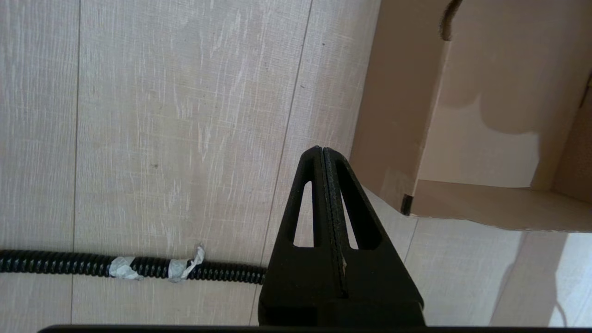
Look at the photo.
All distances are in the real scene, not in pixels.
point 242,107 → point 580,300 length: 0.666 meters
distance camera to point 580,300: 0.522 meters
estimated 3D distance, point 218,207 to point 12,216: 0.198 meters
